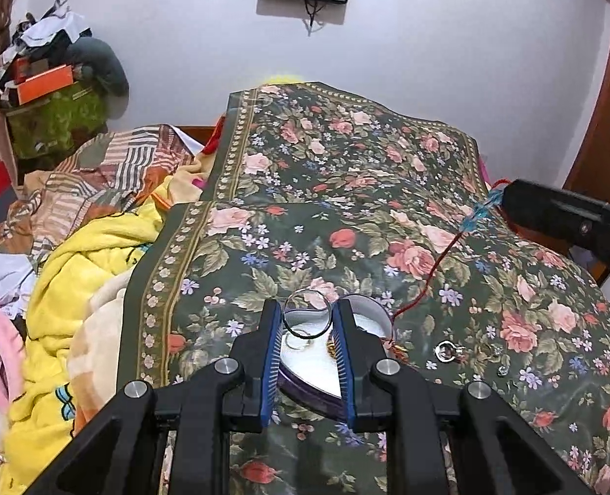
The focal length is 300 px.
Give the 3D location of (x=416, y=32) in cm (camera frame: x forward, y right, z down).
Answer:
(112.3, 54.7, -104.9)

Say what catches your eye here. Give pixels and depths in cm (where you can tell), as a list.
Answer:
- small silver ring (446, 351)
- red cord bracelet (479, 214)
- yellow blanket (77, 271): 29.9 cm
- thin silver ring (307, 292)
- purple heart-shaped box (312, 390): 18.2 cm
- floral bedspread (356, 192)

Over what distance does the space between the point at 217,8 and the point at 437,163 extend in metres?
1.21

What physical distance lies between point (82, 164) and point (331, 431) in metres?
1.00

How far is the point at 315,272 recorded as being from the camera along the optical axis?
292mm

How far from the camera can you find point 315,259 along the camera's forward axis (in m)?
0.30

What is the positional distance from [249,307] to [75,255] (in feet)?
0.86

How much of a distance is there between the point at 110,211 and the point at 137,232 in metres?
0.30

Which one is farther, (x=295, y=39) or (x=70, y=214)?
(x=295, y=39)

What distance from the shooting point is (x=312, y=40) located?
1.17 m

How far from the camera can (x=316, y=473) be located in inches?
6.08

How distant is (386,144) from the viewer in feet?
2.25

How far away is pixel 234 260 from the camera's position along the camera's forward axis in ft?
0.94

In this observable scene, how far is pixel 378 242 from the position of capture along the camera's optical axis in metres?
0.31

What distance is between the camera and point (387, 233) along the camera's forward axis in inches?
12.87

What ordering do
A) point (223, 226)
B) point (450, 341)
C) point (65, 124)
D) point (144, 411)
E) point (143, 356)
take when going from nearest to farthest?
point (144, 411)
point (143, 356)
point (450, 341)
point (223, 226)
point (65, 124)

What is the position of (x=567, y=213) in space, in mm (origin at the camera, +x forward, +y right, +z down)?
(74, 90, -10)
